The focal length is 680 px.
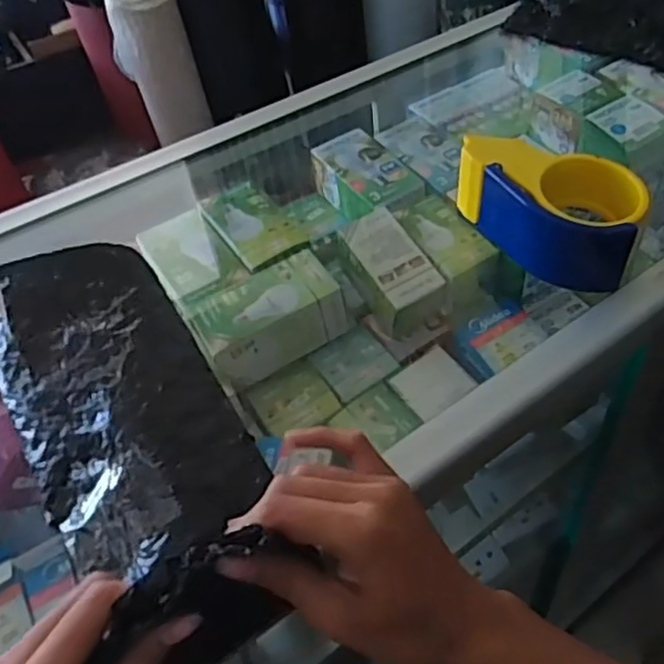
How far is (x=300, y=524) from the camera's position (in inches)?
11.36

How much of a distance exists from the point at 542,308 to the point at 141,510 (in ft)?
1.36

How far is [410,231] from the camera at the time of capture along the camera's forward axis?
621mm

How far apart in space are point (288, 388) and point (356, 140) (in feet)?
0.92

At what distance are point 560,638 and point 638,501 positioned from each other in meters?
1.08

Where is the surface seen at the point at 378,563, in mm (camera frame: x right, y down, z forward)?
(21, 95, 289)

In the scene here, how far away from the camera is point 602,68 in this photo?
0.65 meters

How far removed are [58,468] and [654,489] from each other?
1.19m

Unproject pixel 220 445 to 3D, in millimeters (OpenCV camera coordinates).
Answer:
(-54, 56, 360)

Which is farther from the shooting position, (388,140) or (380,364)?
(388,140)

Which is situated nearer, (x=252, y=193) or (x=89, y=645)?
(x=89, y=645)

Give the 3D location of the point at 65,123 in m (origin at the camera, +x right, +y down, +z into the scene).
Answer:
(-0.620, -0.500, 1.658)

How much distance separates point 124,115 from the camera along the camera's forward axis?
1.57 m

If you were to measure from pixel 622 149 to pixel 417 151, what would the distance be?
213 millimetres

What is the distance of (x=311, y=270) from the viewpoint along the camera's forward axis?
0.59m

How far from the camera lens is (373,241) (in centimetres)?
60.5

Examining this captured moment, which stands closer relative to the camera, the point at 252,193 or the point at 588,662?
the point at 588,662

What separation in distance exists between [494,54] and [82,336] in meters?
0.59

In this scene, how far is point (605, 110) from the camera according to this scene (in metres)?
0.61

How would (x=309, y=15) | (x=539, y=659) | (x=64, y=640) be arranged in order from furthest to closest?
(x=309, y=15) > (x=539, y=659) > (x=64, y=640)

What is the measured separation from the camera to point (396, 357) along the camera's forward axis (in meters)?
0.61

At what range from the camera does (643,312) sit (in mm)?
446

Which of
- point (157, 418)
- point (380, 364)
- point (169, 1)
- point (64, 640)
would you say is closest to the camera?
point (64, 640)
